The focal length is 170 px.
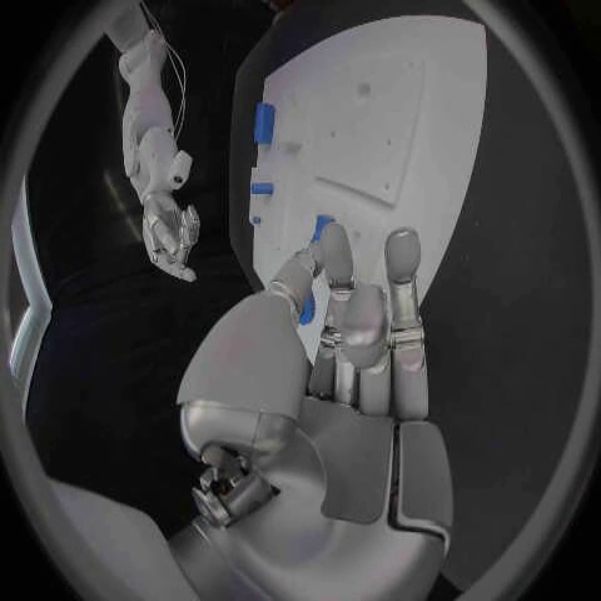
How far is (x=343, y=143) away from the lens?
14.3cm

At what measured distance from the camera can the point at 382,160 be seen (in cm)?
11.7

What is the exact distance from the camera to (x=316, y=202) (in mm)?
204

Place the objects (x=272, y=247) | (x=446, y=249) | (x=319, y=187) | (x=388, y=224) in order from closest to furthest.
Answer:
(x=446, y=249) < (x=388, y=224) < (x=319, y=187) < (x=272, y=247)

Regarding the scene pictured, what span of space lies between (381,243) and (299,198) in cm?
14.0

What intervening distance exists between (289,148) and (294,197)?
68 mm

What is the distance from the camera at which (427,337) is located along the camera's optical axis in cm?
12.5

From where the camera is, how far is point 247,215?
0.457 metres

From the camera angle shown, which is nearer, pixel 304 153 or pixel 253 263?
pixel 304 153

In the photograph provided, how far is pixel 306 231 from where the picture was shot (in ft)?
0.766

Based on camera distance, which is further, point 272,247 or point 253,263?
point 253,263

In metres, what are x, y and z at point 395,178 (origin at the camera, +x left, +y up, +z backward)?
(-0.075, 0.079, -0.113)

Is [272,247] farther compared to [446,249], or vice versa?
[272,247]

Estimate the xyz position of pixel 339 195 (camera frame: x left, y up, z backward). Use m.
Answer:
(-0.041, 0.092, -0.172)

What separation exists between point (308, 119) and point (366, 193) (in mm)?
131

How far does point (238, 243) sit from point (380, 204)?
0.548 metres

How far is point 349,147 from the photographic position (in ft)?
0.455

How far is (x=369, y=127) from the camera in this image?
0.380 ft

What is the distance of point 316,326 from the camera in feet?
0.845

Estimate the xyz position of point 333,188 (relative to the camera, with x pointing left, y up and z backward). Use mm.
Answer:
(-35, 102, -177)

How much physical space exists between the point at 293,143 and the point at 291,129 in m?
0.017

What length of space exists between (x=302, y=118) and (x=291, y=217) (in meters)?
0.122

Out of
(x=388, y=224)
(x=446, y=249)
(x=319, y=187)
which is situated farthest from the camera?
(x=319, y=187)
